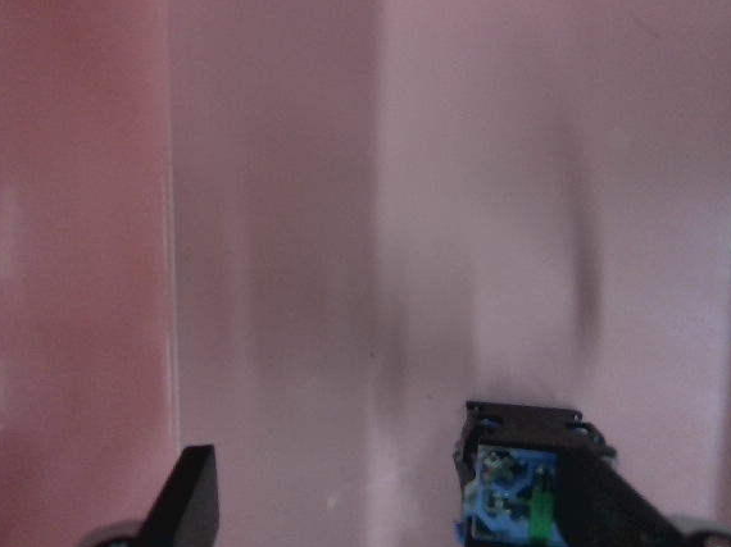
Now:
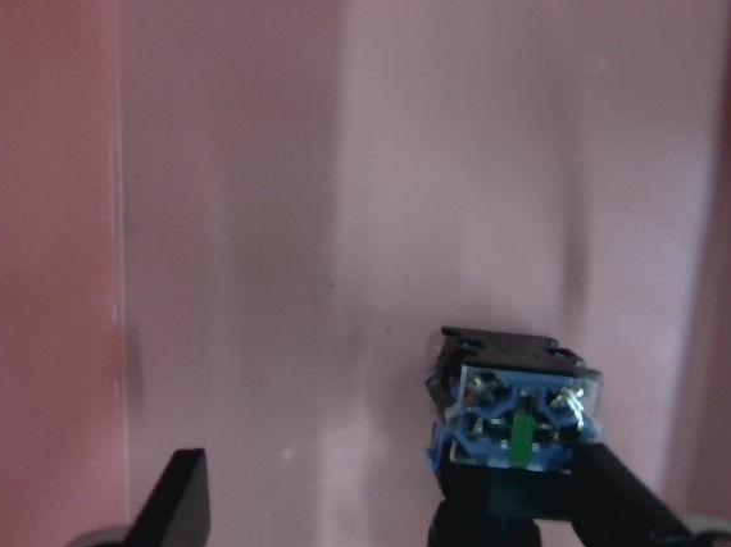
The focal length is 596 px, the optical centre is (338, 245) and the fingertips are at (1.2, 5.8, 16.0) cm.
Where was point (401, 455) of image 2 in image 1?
[431, 524]
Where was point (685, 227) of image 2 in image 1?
[719, 290]
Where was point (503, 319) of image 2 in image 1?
[527, 392]
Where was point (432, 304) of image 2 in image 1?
[461, 376]
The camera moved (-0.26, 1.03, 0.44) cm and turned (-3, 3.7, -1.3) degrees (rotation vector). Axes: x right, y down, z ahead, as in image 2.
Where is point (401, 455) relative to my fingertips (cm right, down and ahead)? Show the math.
In image 1: (431, 524)
Lens distortion: small
With the camera's turn undone = (431, 524) rotated by (3, -3.7, 1.3) degrees = (384, 486)
Disparity in y = 486 - 455 = 31 px
Pixels from centre = 486 - 245 = 241 px
Depth = (focal length × move down - pixels from centre × move ahead) / disparity = (596 × 1.03 - 241 × 0.44) / 31 = (613.88 - 106.04) / 31 = 507.84 / 31 = 16.4 cm
Right of the camera = (x - centre x) × depth / focal length = (401 - 338) × 16.4 / 596 = 1.7 cm
Down from the camera = (y - centre y) × depth / focal length = (455 - 245) × 16.4 / 596 = 5.8 cm
From the fingertips = (right, down, depth) - fingertips = (1.7, 5.8, 16.4) - (1.2, 5.8, 16.0) = (0.5, 0.0, 0.4) cm
Between the fingers? yes
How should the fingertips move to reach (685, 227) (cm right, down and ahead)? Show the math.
In image 1: (719, 290)
Lens distortion: small
With the camera's turn undone = (719, 290) rotated by (3, -3.7, 1.3) degrees = (665, 265)
Disparity in y = 265 - 227 = 38 px
Pixels from centre = 265 - 245 = 20 px
Depth = (focal length × move down - pixels from centre × move ahead) / disparity = (596 × 1.03 - 20 × 0.44) / 38 = (613.88 - 8.8) / 38 = 605.08 / 38 = 15.9 cm
Right of the camera = (x - centre x) × depth / focal length = (685 - 338) × 15.9 / 596 = 9.3 cm
Down from the camera = (y - centre y) × depth / focal length = (227 - 245) × 15.9 / 596 = -0.5 cm
From the fingertips = (right, down, depth) - fingertips = (9.3, -0.5, 15.9) - (1.2, 5.8, 16.0) = (8.1, -6.3, -0.1) cm
Between the fingers? no
